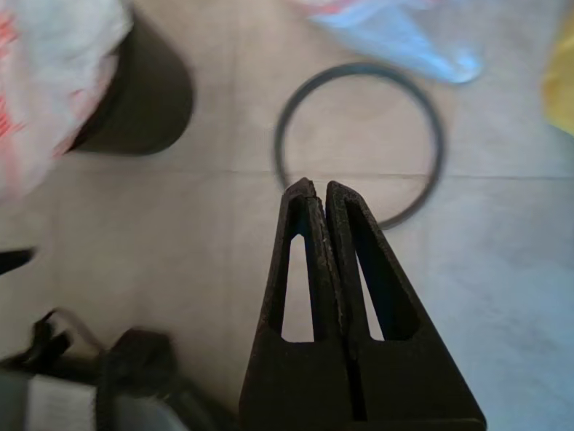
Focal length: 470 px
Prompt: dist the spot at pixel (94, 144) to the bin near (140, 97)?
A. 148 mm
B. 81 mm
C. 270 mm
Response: B

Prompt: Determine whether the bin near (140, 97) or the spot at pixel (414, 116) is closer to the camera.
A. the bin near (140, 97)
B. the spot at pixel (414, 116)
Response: A

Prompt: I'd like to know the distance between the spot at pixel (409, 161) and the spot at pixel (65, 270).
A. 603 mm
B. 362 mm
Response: A

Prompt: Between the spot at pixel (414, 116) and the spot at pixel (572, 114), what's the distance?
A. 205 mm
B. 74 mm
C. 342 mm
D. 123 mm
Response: A

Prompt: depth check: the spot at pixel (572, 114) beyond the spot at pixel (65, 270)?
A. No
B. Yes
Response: A

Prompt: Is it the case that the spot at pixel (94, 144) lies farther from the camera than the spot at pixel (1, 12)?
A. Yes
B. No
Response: A

